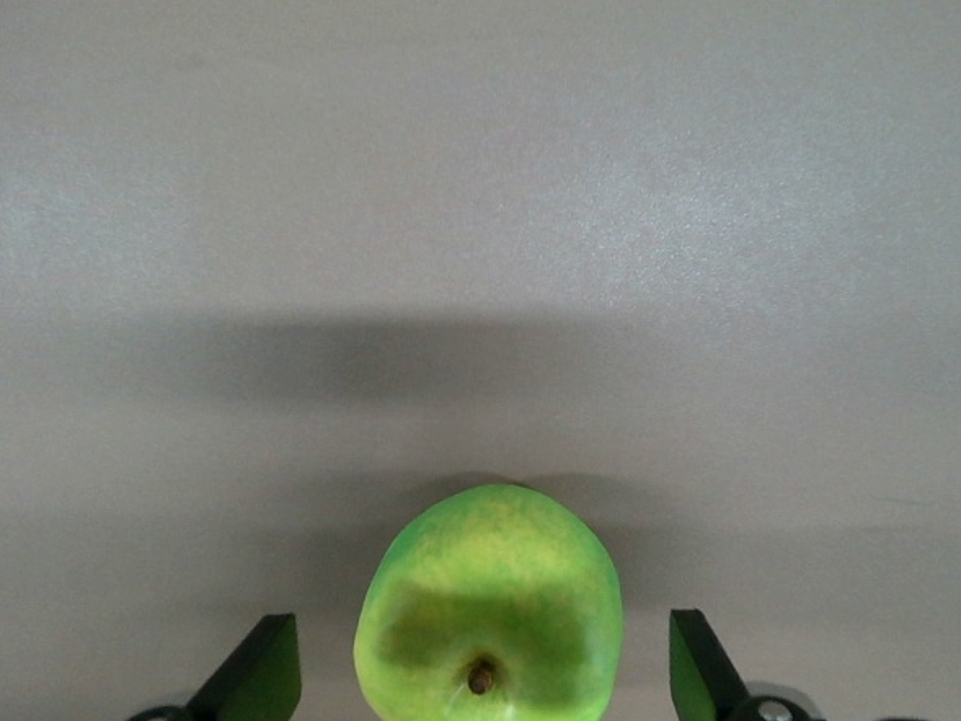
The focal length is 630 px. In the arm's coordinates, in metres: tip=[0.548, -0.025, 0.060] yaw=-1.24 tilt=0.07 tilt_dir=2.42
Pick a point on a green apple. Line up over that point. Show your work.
Green apple: at (491, 632)
Spot straight below the gripper: (484, 623)
Gap right in the picture: about 0.003 m
Gap up in the picture: about -0.002 m
Picture right, in the arm's axes = (cos(yaw), sin(yaw)) = (cos(-1.24), sin(-1.24)) = (0.325, -0.946)
Picture up, in the arm's axes = (-sin(yaw), cos(yaw)) = (0.946, 0.325)
Move = gap right * picture right + gap up * picture up = 0.003 * (0.325, -0.946) + (-0.002) * (0.946, 0.325) = (-0.001, -0.003) m
Target = tip + move = (0.548, -0.025) + (-0.001, -0.003) = (0.547, -0.028) m
Distance to move = sqrt((-0.001)^2 + (-0.003)^2) = 0.003 m
Already lined up (within 0.02 m)? 0.003 < 0.02, so yes
